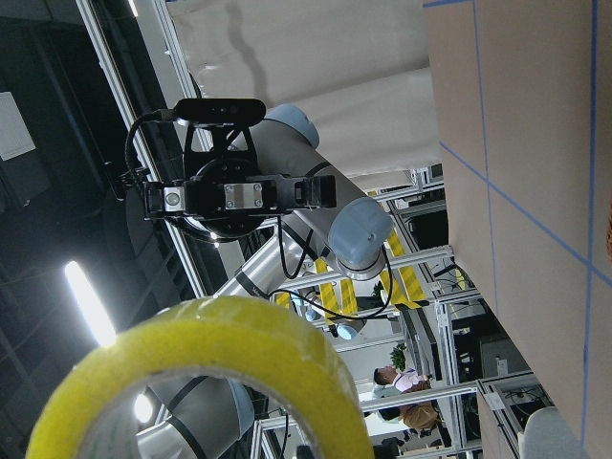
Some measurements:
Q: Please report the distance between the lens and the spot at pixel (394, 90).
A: 182.0 cm
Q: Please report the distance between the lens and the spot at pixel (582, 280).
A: 70.0 cm
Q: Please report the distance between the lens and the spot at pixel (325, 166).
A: 55.6 cm
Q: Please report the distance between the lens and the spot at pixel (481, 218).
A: 114.9 cm
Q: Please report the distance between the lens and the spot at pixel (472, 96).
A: 101.5 cm
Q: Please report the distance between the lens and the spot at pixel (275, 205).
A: 36.2 cm
